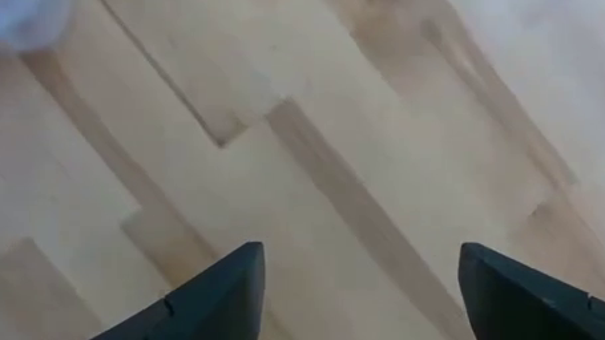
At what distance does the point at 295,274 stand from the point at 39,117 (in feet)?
0.443

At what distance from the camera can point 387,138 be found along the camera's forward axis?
22.2 centimetres

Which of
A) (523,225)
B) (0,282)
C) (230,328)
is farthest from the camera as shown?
(523,225)

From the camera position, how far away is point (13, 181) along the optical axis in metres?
0.196

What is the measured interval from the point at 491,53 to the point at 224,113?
149 mm

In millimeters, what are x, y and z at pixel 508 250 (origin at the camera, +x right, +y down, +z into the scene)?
(111, 43, 223)

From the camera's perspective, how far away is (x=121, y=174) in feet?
0.664

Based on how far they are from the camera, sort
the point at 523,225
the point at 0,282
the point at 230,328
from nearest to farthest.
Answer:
the point at 230,328, the point at 0,282, the point at 523,225

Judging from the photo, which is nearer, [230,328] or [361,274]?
[230,328]

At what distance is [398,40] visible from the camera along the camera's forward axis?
0.229 metres

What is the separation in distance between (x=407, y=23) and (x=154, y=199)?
0.514 ft

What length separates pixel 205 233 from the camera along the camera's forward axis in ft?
0.668

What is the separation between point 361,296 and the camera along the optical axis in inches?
8.24

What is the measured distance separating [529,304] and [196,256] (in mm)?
157

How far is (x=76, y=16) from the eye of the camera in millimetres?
209

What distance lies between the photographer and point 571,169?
234 mm

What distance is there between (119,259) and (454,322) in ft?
0.539

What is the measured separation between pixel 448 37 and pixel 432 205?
0.302 feet

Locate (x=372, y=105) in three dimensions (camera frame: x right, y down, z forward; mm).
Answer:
(37, -33, 223)

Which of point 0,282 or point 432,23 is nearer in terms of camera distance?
point 0,282

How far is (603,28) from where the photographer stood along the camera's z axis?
0.248m

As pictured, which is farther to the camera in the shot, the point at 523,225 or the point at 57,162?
the point at 523,225

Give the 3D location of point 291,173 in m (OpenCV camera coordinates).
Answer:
(-0.005, 0.002, 0.213)
